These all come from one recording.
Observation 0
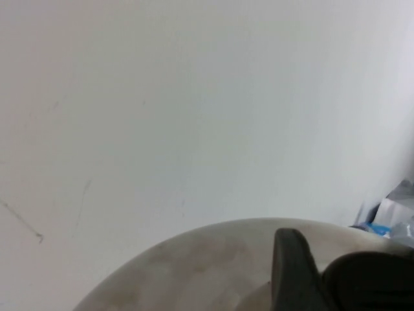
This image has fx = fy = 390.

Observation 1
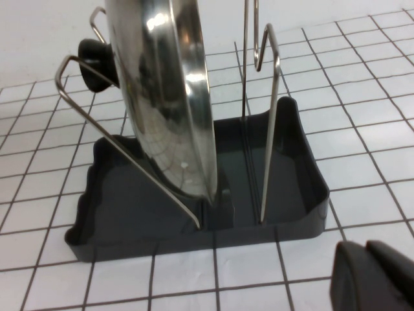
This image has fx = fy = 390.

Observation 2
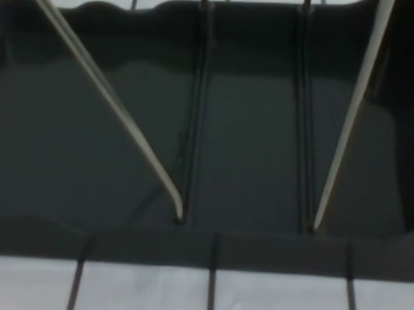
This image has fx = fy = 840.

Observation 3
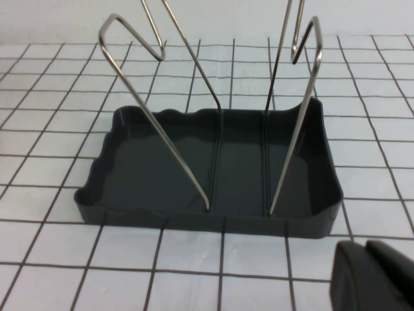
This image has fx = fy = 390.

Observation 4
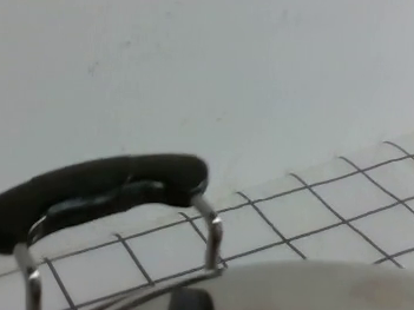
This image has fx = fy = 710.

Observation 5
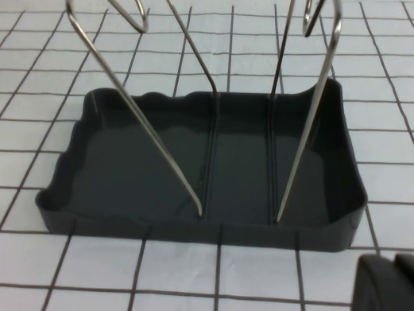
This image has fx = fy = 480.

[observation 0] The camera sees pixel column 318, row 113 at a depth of 65 cm.
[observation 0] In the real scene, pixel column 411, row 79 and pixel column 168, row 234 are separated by 67 cm, point to point.
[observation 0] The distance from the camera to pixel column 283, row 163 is 64 cm.
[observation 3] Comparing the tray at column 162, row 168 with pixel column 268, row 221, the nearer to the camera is pixel column 268, row 221.
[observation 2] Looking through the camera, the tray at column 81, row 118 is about 38 cm away.
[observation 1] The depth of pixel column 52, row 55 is 55 cm.
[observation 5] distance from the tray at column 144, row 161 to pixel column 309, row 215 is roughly 13 cm
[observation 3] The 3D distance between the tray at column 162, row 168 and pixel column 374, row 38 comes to 40 cm.
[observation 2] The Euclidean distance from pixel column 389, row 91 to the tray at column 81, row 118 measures 14 cm.
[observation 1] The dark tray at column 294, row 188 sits 36 cm from the camera.
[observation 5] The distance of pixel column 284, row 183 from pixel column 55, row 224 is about 17 cm.
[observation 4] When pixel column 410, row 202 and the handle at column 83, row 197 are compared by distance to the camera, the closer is the handle at column 83, row 197.
